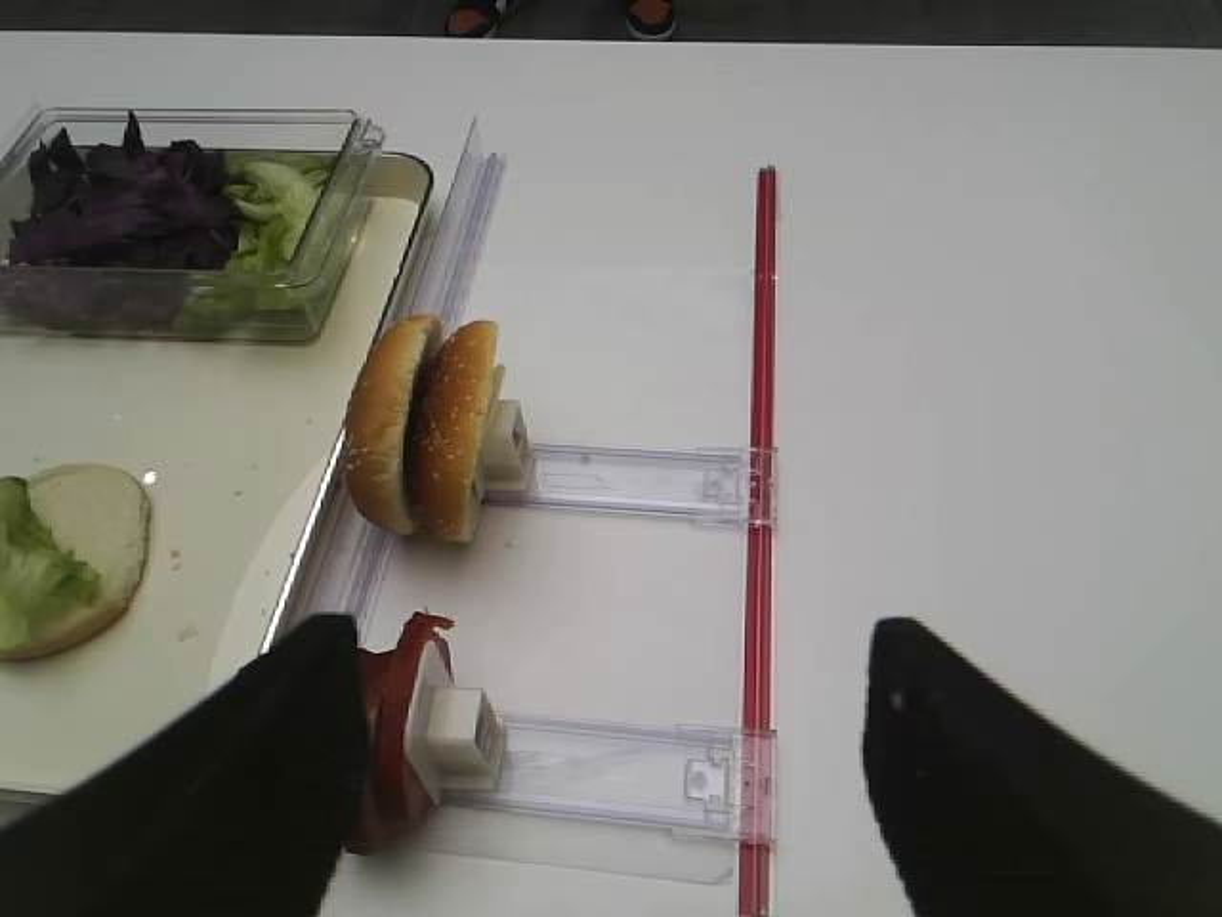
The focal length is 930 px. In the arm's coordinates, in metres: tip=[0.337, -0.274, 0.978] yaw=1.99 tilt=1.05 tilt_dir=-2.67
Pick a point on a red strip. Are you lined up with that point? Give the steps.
Red strip: pixel (757, 640)
Going straight down, the gripper lands: below the picture
Offset right in the picture ~ 0.040 m
Offset up in the picture ~ 0.114 m
Picture right, in the arm's axes = (cos(yaw), sin(yaw)) = (cos(1.99), sin(1.99)) = (-0.407, 0.913)
Picture up, in the arm's axes = (-sin(yaw), cos(yaw)) = (-0.913, -0.407)
Move = offset right * picture right + offset up * picture up = 0.040 * (-0.407, 0.913) + 0.114 * (-0.913, -0.407) = (-0.120, -0.010) m
New position = tip + move = (0.337, -0.274) + (-0.120, -0.010) = (0.217, -0.284) m
Length of the move = sqrt((-0.120)**2 + (-0.010)**2) = 0.120 m
Lined up (within 0.02 m)? 0.120 >= 0.02, so no
